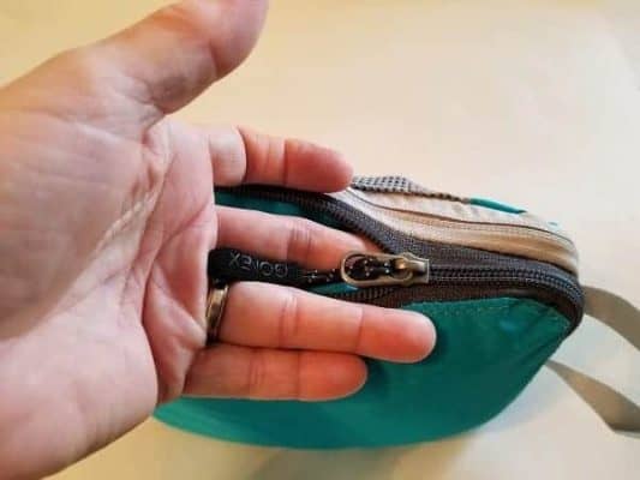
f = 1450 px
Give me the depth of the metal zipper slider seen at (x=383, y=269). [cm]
About 48.3 cm.
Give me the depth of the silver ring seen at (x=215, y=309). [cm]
About 49.2 cm.
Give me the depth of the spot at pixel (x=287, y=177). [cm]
About 50.8 cm.
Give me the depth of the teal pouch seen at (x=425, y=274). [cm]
About 48.1 cm.
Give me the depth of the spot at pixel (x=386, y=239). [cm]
About 49.7 cm.
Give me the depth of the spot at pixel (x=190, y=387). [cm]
About 49.5 cm.
